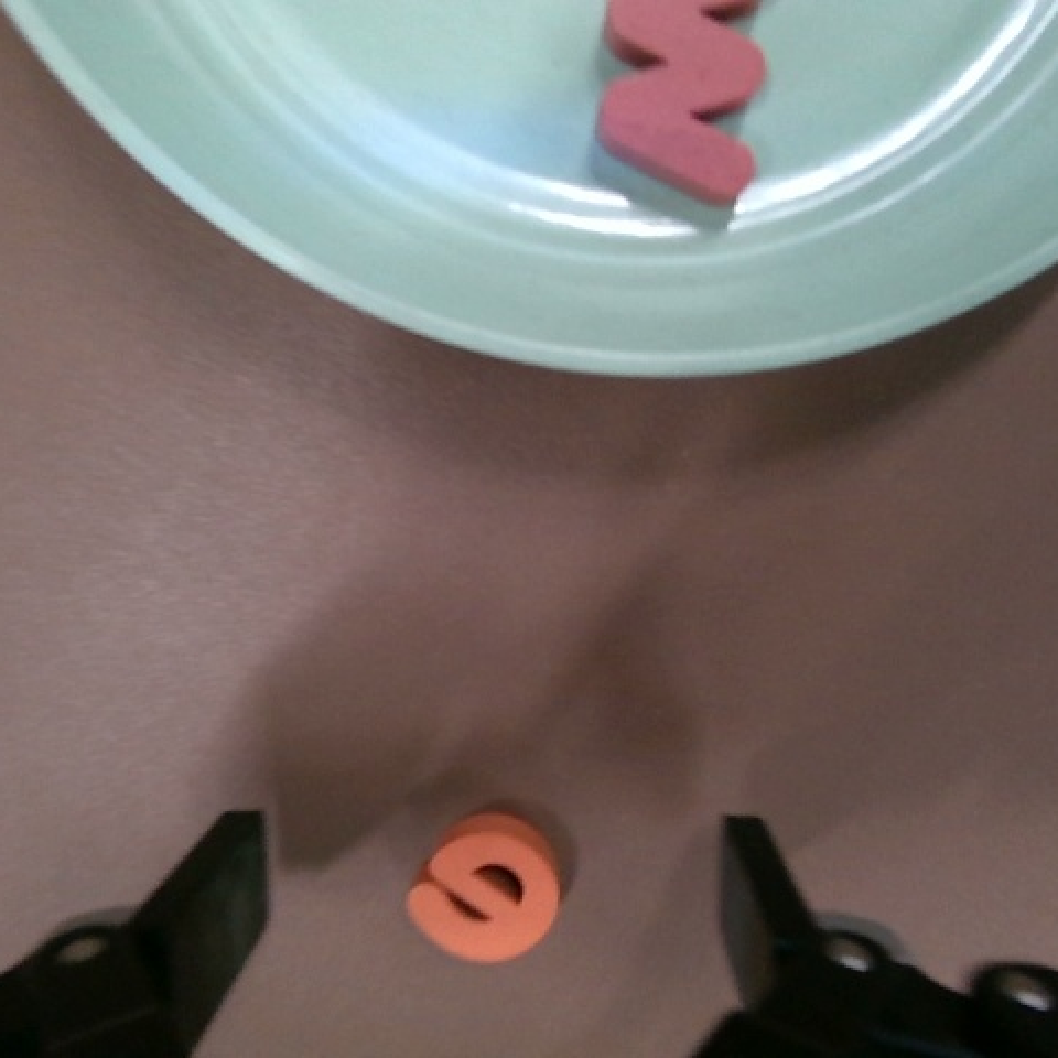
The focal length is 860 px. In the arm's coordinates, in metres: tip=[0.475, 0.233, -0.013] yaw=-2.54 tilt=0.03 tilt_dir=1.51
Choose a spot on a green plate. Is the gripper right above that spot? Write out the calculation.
Green plate: pixel (397, 148)
Where the gripper would land: (500, 842)
Error right in the picture ~ -0.010 m
Error up in the picture ~ 0.121 m
Picture right, in the arm's axes = (cos(yaw), sin(yaw)) = (cos(-2.54), sin(-2.54)) = (-0.824, -0.566)
Picture up, in the arm's axes = (-sin(yaw), cos(yaw)) = (0.566, -0.824)
Move = error right * picture right + error up * picture up = -0.010 * (-0.824, -0.566) + 0.121 * (0.566, -0.824) = (0.077, -0.094) m
Goal = tip + move = (0.475, 0.233) + (0.077, -0.094) = (0.552, 0.139) m
Length of the move = sqrt(0.077**2 + (-0.094)**2) = 0.122 m
Lined up (within 0.02 m)? 0.122 >= 0.02, so no
